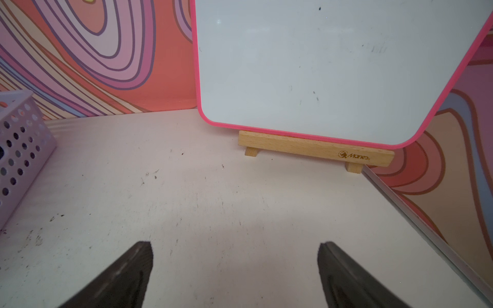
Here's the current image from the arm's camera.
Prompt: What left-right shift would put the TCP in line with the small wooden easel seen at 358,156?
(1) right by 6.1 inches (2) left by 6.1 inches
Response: (1)

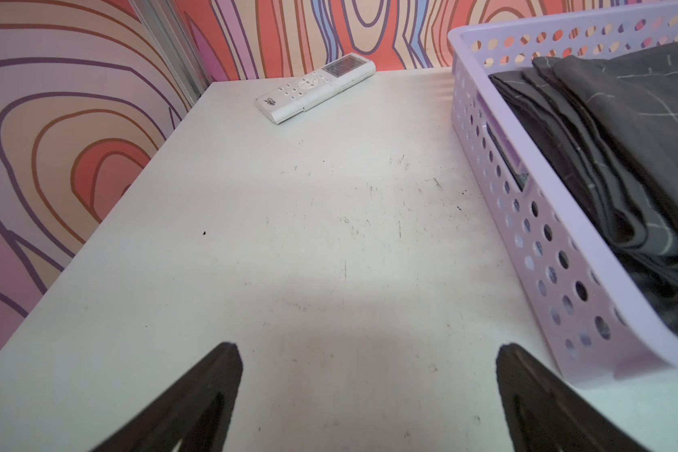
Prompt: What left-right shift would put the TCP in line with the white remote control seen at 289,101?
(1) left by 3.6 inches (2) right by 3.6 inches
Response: (1)

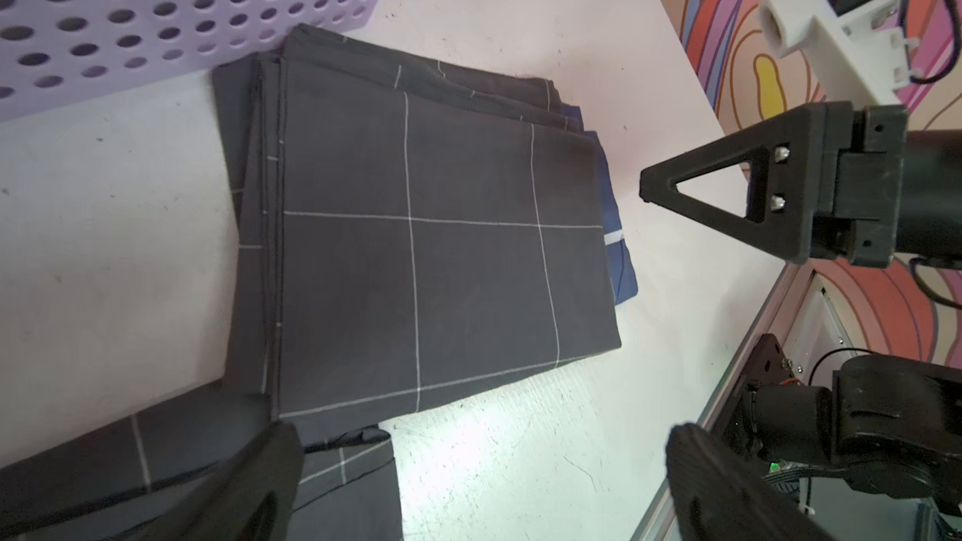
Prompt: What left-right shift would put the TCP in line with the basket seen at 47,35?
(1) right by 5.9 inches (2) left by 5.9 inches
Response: (2)

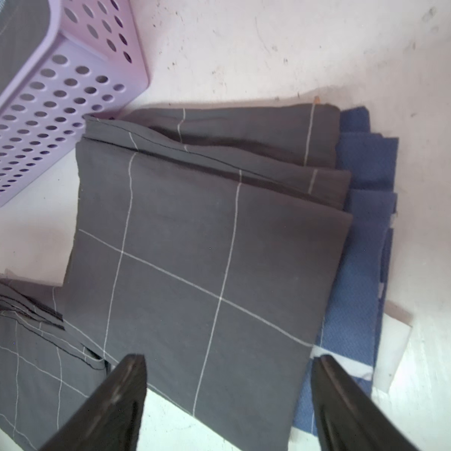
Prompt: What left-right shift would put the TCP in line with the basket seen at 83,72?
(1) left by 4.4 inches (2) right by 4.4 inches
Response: (1)

